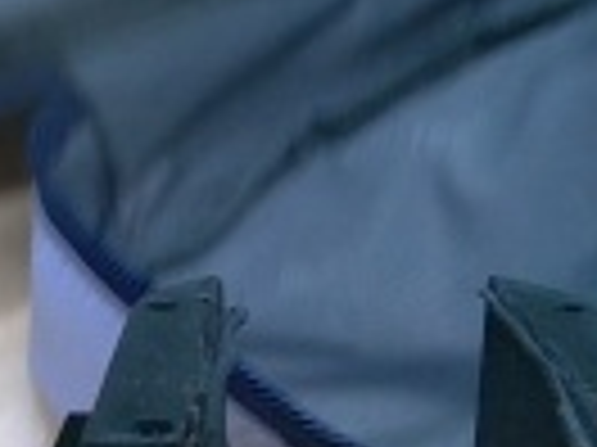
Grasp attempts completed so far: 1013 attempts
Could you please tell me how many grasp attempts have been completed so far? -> So far, 1013 grasp attempts have been completed.
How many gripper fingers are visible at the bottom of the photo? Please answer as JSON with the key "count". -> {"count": 2}
How far is pixel (79, 273) from me, looking through this camera? Give it in centimetres. -> 14.2 cm
For the log: distance between the pouch seen at (567, 151) and pixel (214, 268)? Give it in centimetres. -> 8.3 cm
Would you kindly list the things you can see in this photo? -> I can see a blue-purple fabric pouch or bag with a dark blue zipper edge, two dark gripper fingers, and a bit of a pale surface.
depth of the pouch seen at (567, 151)
Give it in centimetres. -> 21.7 cm
What's the z-distance of pixel (74, 295) from the camera? Give it in centimetres. -> 14.7 cm
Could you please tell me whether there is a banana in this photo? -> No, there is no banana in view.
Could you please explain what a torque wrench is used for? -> A torque wrench is used to tighten a nut or bolt to a specific torque.
